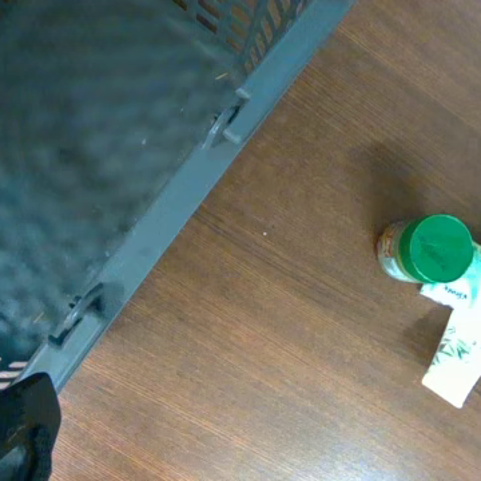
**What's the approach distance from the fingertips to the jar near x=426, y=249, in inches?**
around 11.4 inches

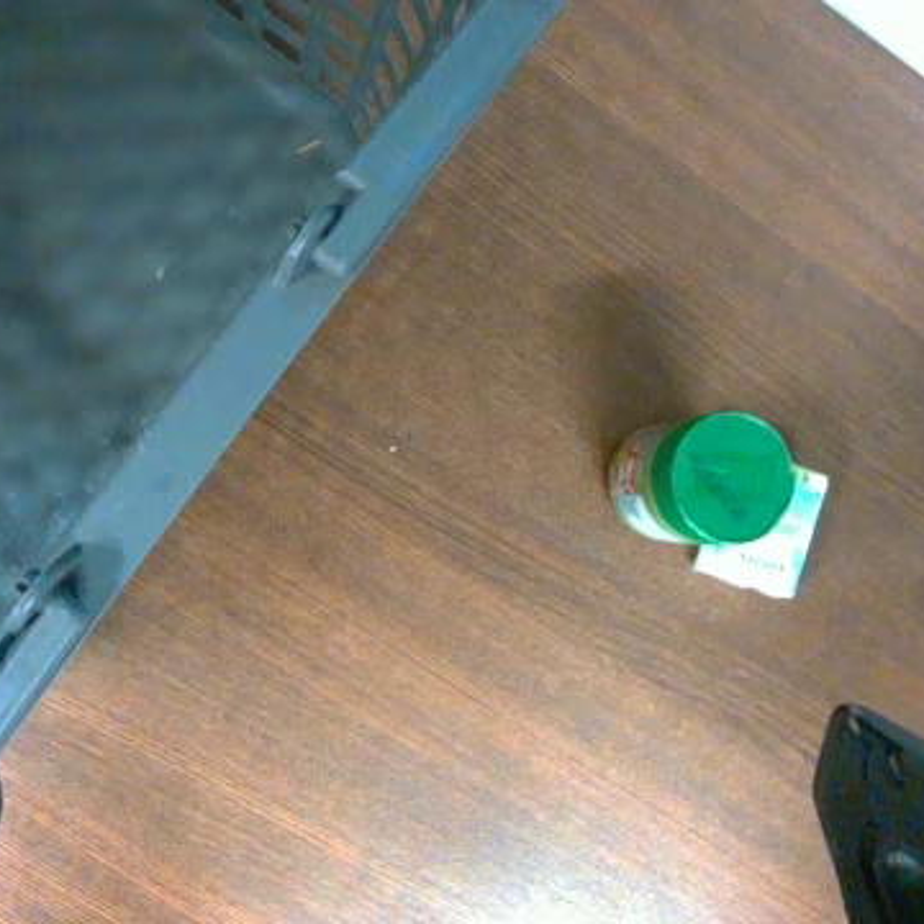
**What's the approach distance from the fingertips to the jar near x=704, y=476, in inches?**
around 11.5 inches

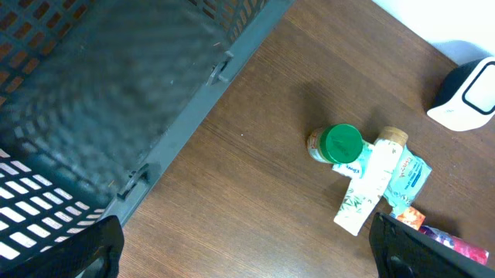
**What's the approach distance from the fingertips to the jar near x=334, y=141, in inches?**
around 11.5 inches

